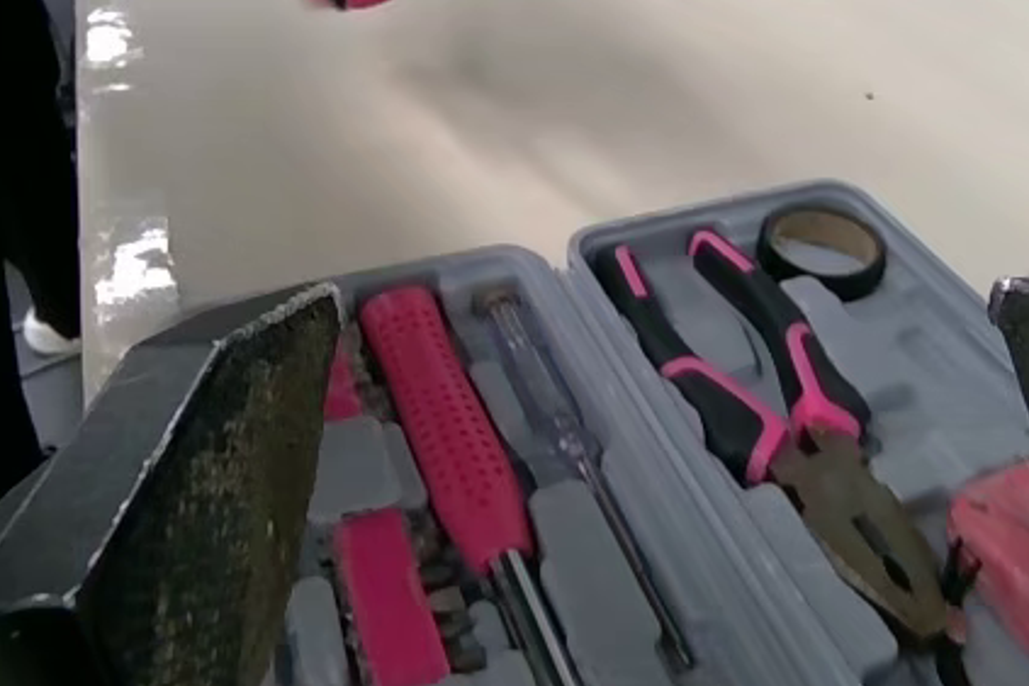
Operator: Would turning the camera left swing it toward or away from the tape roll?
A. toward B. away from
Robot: B. away from
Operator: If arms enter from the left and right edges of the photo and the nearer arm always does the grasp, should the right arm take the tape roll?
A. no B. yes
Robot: B. yes
